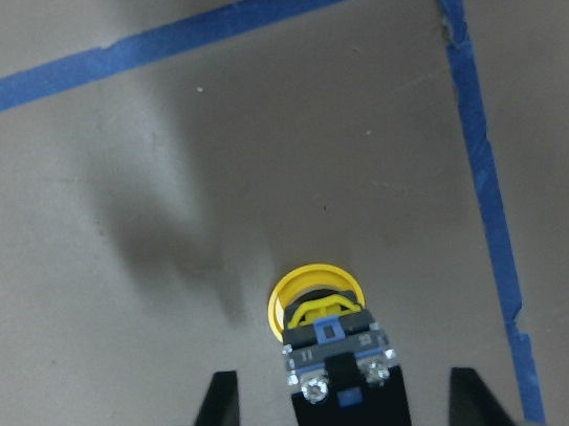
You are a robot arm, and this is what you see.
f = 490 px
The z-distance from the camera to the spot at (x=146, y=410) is 20.2 cm.
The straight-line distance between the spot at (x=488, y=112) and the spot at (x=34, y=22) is 16.4 cm.
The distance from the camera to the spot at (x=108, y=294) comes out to 18.8 cm.
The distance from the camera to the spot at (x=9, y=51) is 16.4 cm.
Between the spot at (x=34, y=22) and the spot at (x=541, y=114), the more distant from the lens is the spot at (x=541, y=114).
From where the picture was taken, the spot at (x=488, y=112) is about 18.5 cm away.
